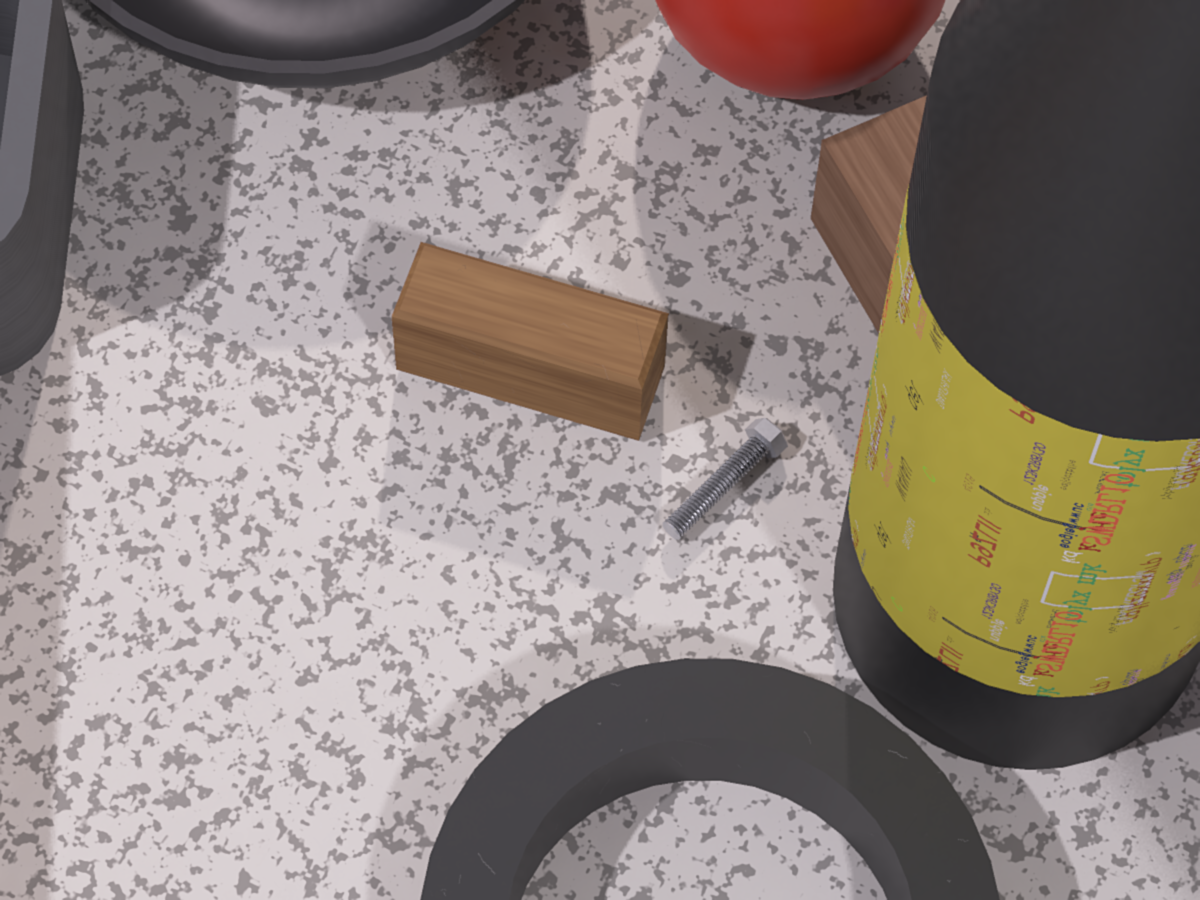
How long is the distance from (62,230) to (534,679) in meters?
0.139

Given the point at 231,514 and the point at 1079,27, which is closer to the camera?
the point at 1079,27

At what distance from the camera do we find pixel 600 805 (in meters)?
0.649

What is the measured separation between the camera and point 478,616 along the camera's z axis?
2.191 ft

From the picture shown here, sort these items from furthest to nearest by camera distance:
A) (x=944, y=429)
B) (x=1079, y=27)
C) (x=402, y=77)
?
1. (x=402, y=77)
2. (x=944, y=429)
3. (x=1079, y=27)

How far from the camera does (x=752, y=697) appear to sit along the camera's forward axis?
2.085 ft

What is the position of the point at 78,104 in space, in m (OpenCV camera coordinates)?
(-0.111, -0.074, 0.709)

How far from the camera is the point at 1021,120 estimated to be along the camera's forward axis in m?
0.481

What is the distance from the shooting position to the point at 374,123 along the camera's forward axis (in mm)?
717

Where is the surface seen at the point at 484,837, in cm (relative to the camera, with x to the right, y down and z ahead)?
(-2.2, 7.3, 62.3)

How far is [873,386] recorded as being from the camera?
587mm

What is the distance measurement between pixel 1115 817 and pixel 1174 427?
15.6 centimetres

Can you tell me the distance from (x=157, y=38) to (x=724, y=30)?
4.59 inches

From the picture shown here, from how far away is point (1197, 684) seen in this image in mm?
664

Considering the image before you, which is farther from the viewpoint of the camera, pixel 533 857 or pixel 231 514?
pixel 231 514

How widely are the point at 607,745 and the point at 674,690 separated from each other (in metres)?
0.017

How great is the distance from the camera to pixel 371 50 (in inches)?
28.10
